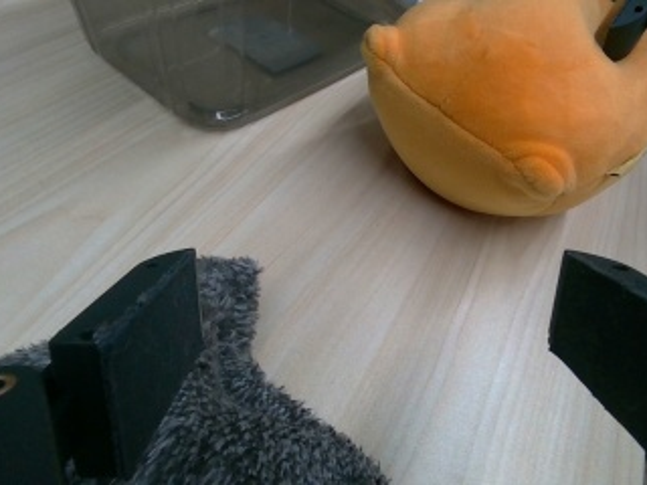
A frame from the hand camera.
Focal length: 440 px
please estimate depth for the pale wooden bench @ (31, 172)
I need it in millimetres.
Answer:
Roughly 208 mm from the viewpoint.
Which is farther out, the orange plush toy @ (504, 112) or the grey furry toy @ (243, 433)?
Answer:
The orange plush toy is more distant.
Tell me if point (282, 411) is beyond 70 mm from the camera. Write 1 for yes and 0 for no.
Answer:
1
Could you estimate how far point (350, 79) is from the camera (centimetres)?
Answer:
About 29.3 cm.
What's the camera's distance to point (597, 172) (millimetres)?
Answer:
Maybe 173 mm.
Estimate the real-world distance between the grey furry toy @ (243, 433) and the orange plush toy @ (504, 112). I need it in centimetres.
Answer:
approx 14.5 cm
